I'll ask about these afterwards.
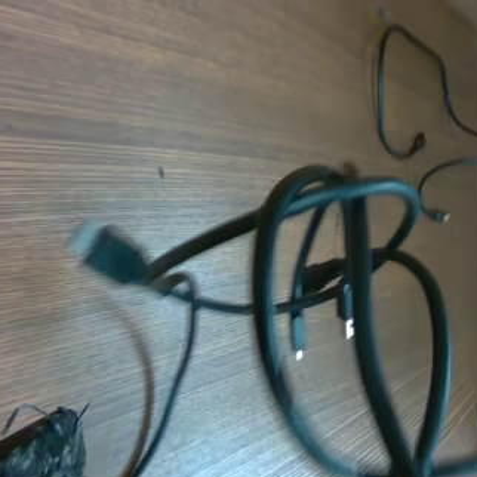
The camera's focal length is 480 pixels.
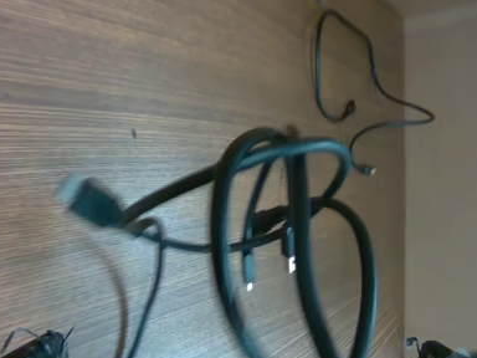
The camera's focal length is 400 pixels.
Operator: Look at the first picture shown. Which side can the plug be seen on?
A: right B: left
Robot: B
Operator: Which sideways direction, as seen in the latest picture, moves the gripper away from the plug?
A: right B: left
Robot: A
